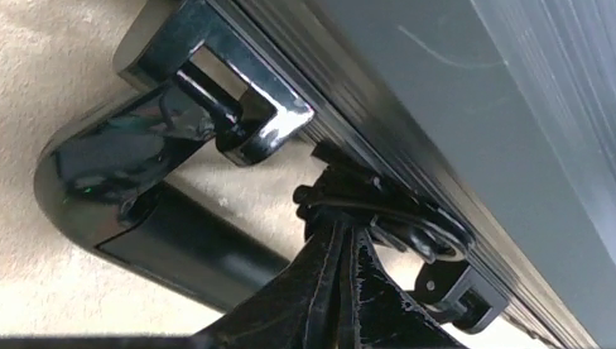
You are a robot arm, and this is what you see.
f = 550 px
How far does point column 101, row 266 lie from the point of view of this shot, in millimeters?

Point column 101, row 266 lies at roughly 156 millimeters from the camera.

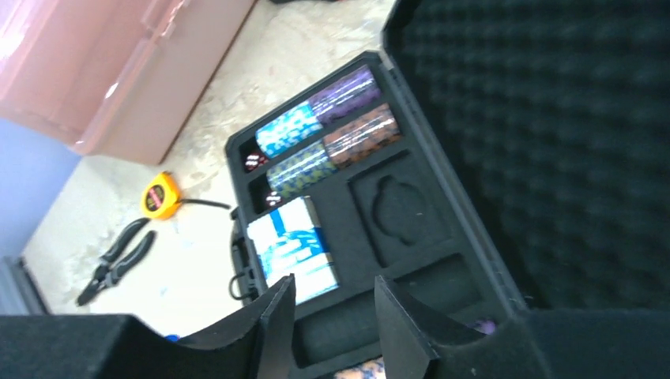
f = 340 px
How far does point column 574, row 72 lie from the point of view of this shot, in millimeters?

Point column 574, row 72 lies at roughly 210 millimeters from the camera.

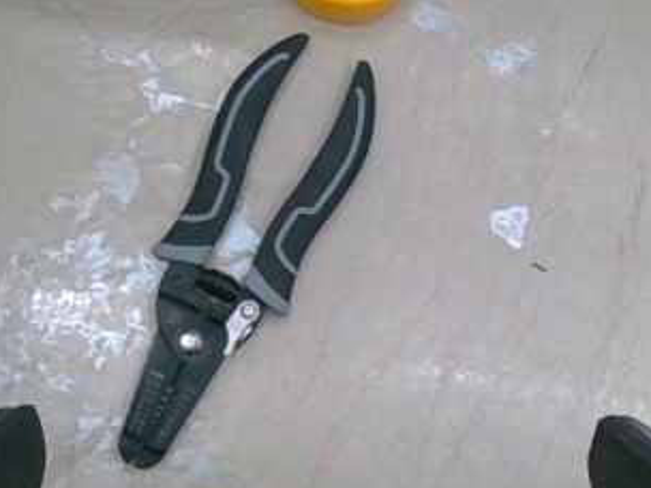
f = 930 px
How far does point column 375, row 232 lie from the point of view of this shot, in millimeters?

Point column 375, row 232 lies at roughly 368 millimeters from the camera.

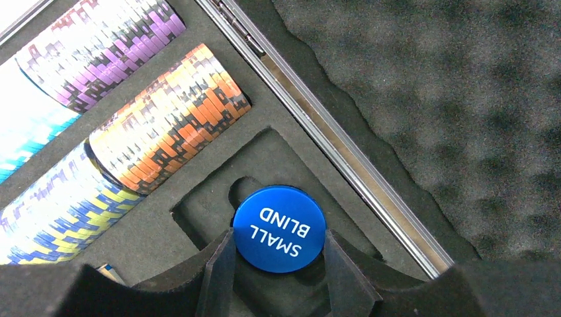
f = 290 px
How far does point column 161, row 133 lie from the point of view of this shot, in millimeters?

Point column 161, row 133 lies at roughly 125 millimeters from the camera.

